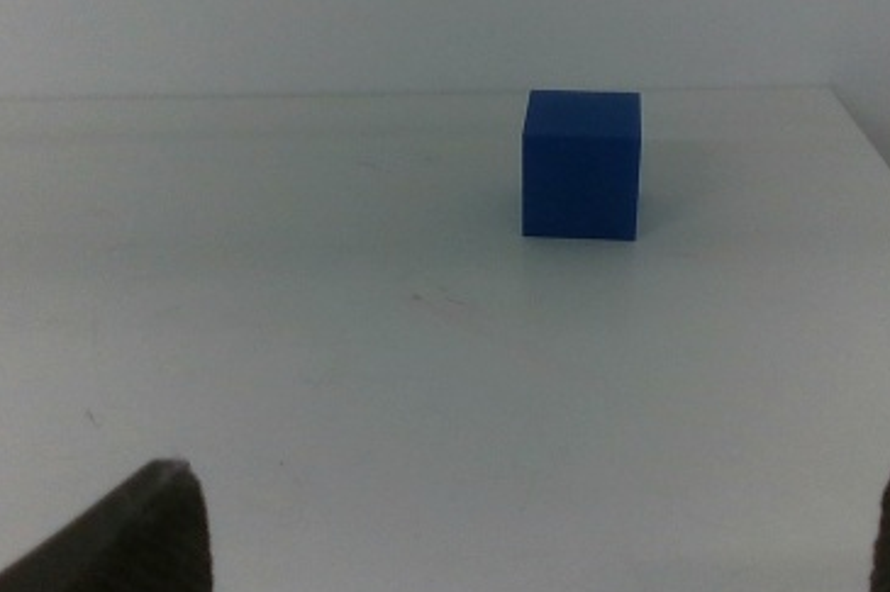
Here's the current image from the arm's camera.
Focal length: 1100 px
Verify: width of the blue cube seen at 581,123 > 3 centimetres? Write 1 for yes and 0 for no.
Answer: 1
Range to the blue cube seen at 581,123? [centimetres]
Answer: 47.4
